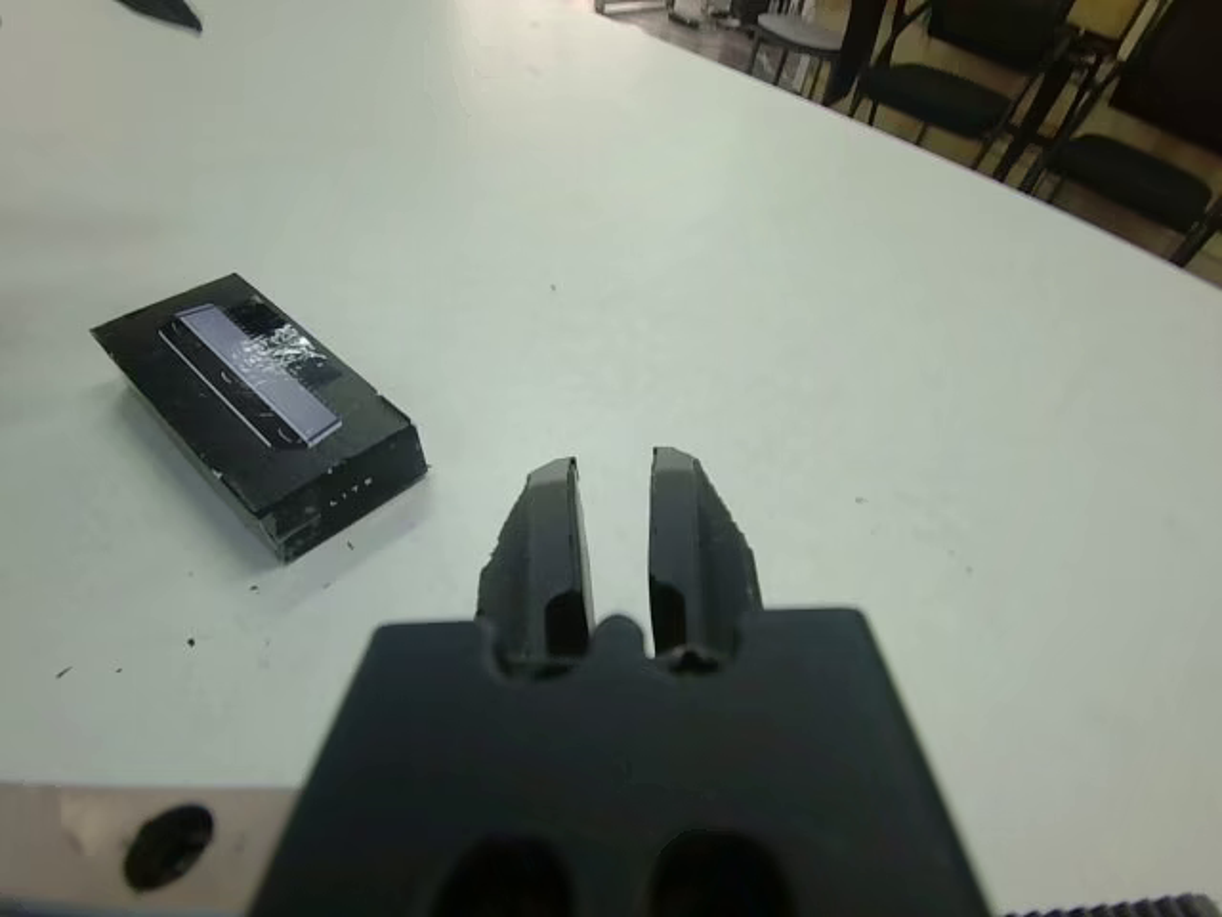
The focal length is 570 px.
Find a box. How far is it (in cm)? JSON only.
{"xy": [294, 438], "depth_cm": 18.3}
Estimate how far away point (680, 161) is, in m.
0.427
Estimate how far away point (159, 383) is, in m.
0.190
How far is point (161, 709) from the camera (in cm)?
14.9
